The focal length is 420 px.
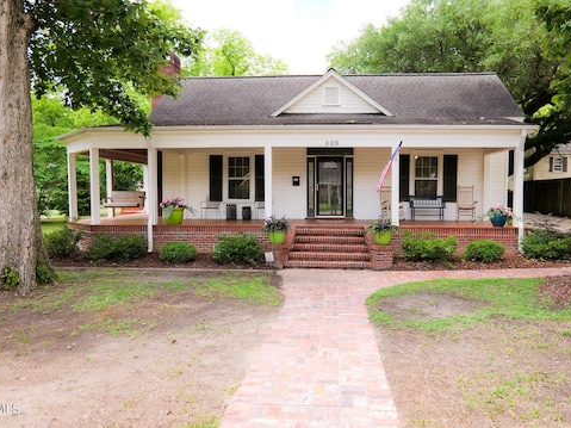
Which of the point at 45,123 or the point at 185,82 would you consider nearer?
the point at 185,82

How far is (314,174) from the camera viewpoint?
13078mm

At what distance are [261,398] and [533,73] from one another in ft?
63.2

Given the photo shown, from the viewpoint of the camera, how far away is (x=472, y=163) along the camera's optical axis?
12657mm

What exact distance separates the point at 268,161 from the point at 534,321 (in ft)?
22.9

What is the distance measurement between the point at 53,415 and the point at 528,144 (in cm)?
2052

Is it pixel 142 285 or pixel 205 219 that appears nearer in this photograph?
pixel 142 285

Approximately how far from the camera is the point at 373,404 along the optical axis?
3.32 metres

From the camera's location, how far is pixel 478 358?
414cm

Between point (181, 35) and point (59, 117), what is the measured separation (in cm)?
1703

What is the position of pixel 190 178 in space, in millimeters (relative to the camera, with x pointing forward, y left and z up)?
(13756, 3085, 1166)

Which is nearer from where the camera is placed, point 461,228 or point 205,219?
point 461,228

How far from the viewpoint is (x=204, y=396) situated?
11.6ft

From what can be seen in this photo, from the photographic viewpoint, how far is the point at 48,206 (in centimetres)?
1903

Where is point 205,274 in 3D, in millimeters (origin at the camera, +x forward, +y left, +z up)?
(8858, 1666, -1278)

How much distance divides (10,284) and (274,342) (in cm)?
473

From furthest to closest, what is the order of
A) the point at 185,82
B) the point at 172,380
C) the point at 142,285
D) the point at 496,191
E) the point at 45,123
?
1. the point at 45,123
2. the point at 185,82
3. the point at 496,191
4. the point at 142,285
5. the point at 172,380

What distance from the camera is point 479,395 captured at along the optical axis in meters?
3.39

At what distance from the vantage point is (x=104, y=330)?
5.29 m

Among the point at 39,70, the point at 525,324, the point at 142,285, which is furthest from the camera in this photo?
the point at 39,70

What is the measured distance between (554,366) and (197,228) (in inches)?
337

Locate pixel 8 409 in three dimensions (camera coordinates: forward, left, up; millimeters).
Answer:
(3414, 2172, -1541)

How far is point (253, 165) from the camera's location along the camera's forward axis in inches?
528
